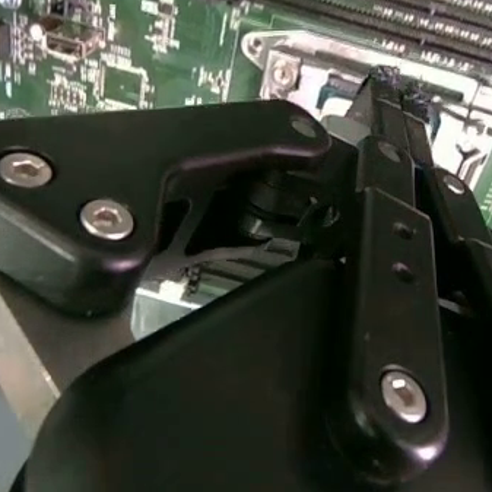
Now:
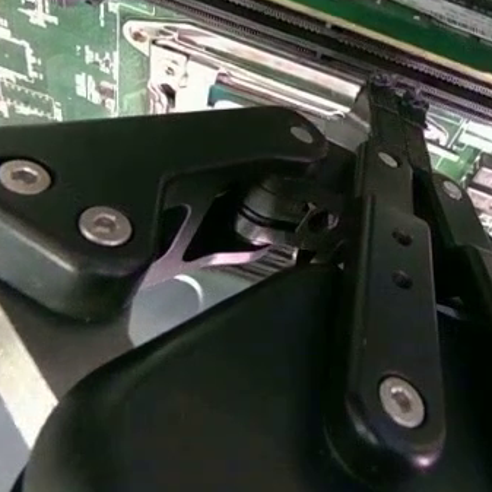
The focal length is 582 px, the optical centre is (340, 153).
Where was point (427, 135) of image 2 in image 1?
out of view
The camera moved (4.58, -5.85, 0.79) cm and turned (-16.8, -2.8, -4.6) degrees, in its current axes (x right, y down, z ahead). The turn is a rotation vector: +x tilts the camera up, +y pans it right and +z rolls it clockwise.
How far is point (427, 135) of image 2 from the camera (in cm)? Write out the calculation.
Match in image 1: out of view, so can't triangulate
Depth: about 17.7 cm
